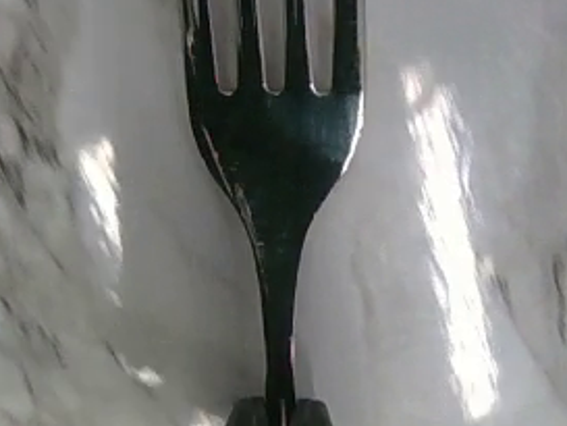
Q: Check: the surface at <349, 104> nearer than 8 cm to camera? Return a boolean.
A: false
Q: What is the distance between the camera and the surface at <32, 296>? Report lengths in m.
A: 0.140 m
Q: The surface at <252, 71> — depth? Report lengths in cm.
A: 12.5 cm
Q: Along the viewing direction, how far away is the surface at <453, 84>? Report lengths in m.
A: 0.130 m
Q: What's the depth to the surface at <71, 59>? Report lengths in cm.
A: 12.6 cm
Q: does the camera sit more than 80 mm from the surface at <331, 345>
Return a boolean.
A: true
